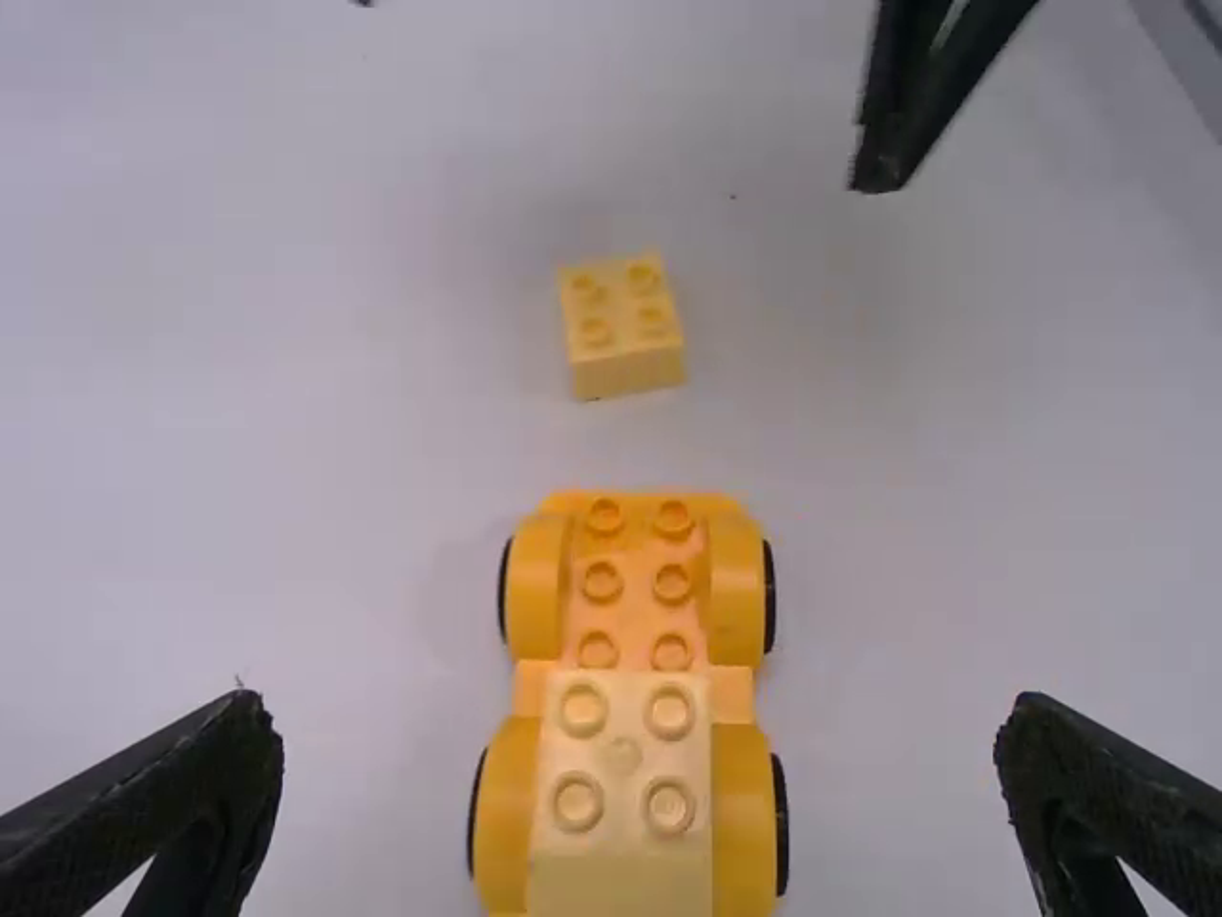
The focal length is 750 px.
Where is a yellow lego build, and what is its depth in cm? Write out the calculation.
Pixel: (621, 319)
Opposite edges: (613, 261), (631, 391)
Apparent size = sqrt((631 - 613)**2 + (391 - 261)**2) = 131 px
True size ~ 3.9 cm
Depth = focal length * true size / apparent size = 750 * 3.9 / 131 = 22.3 cm
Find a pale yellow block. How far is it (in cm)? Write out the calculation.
Pixel: (621, 831)
Opposite edges: (535, 793), (711, 793)
Apparent size = 711 - 535 = 176 px
True size ~ 3.1 cm
Depth = focal length * true size / apparent size = 750 * 3.1 / 176 = 13.2 cm
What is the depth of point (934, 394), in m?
0.216
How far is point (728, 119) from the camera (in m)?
0.283
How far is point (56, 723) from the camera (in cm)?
17.9
